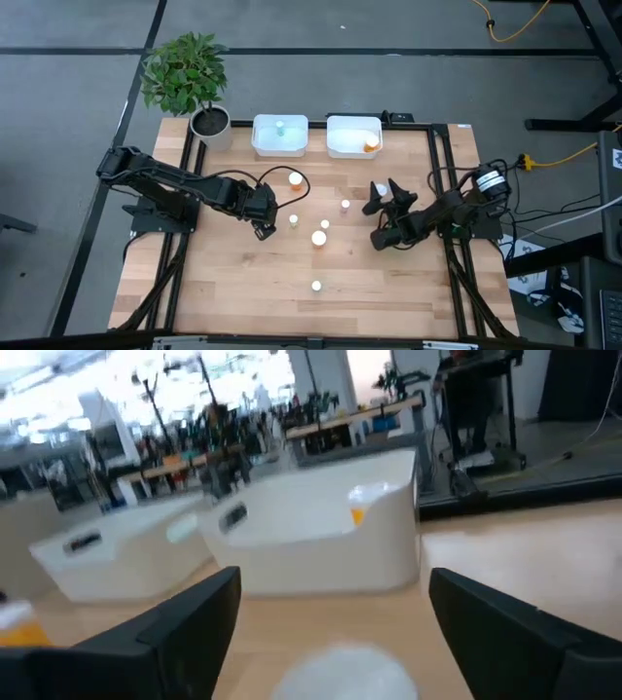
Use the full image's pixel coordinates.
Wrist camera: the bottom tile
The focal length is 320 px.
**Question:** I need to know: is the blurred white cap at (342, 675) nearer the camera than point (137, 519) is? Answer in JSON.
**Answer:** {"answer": true}

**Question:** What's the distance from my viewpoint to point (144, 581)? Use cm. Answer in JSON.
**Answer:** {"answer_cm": 34.6}

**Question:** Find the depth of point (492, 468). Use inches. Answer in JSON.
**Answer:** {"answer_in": 106.6}

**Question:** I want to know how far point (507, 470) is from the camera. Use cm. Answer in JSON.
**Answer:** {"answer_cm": 257.7}

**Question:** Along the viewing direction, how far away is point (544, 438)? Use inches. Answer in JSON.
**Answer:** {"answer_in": 117.1}

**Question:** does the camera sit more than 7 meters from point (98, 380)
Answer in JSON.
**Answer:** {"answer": false}

